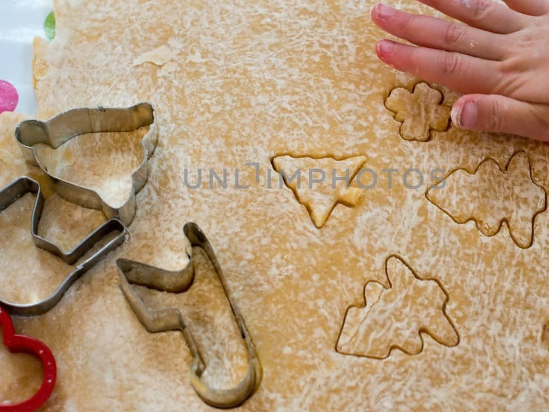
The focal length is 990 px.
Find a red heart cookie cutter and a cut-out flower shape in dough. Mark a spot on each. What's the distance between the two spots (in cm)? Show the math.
Red heart cookie cutter: pixel (11, 343), depth: about 39.4 cm
Cut-out flower shape in dough: pixel (419, 111), depth: about 44.4 cm
Gap in the image plane: about 19.3 cm
Depth gap = 44.4 - 39.4 = 5.0 cm
Distance = sqrt(gap in the image plane^2 + depth gap^2) = sqrt(19.3^2 + 5.0^2) = 19.9 cm
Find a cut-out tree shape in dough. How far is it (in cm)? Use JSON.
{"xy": [397, 315], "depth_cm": 40.0}
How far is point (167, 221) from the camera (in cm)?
42.3
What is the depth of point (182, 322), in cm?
39.3
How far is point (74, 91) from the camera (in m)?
0.46
